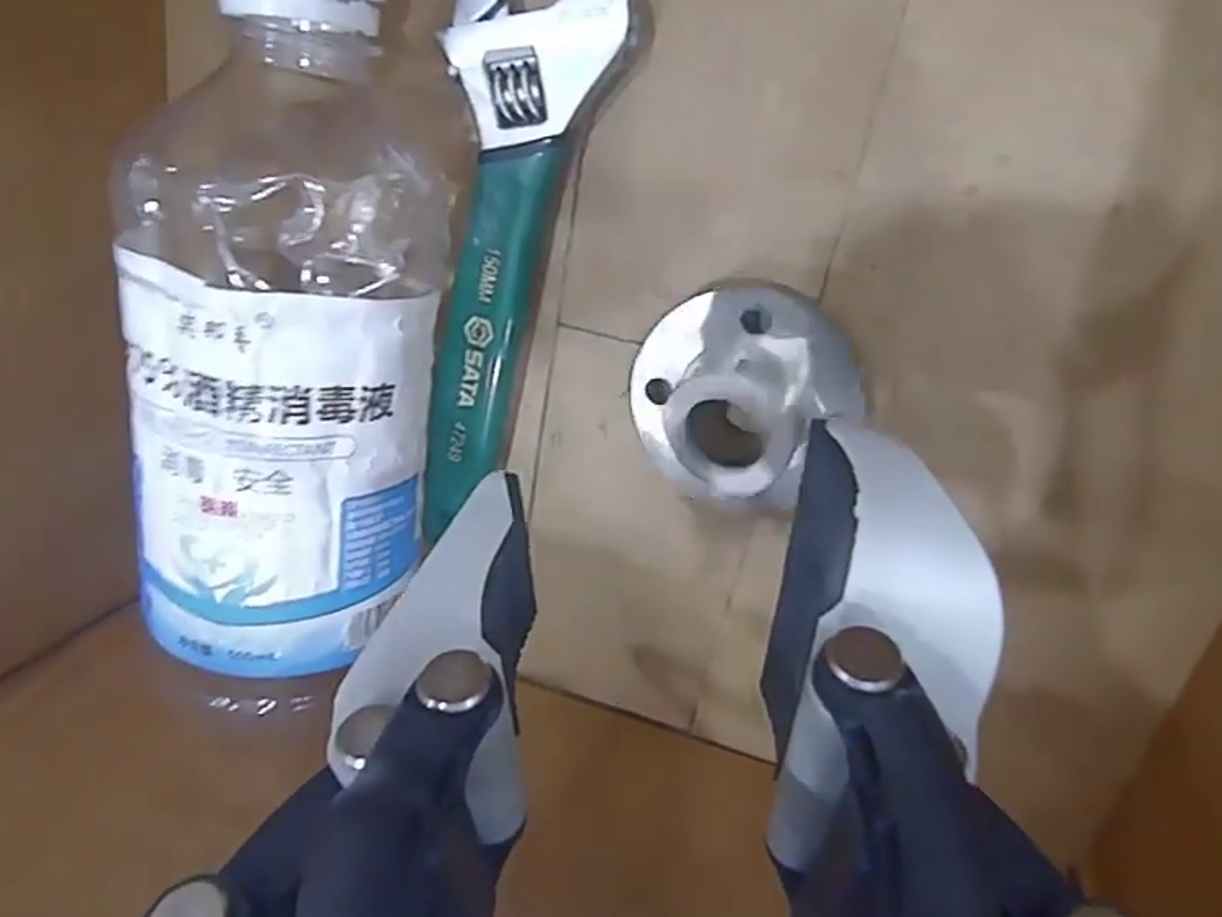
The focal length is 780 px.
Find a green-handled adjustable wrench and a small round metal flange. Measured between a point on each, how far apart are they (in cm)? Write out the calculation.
Green-handled adjustable wrench: at (517, 200), depth ≈ 17.8 cm
Small round metal flange: at (732, 415), depth ≈ 18.6 cm
Offset across the image ≈ 6.9 cm
Depth offset = 18.6 - 17.8 = 0.8 cm
Distance = sqrt(offset across the image^2 + depth offset^2) = sqrt(6.9^2 + 0.8^2) = 6.9 cm
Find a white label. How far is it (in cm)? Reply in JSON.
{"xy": [277, 345], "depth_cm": 14.8}
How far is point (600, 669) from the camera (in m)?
0.231
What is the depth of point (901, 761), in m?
0.074
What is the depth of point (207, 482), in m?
0.159
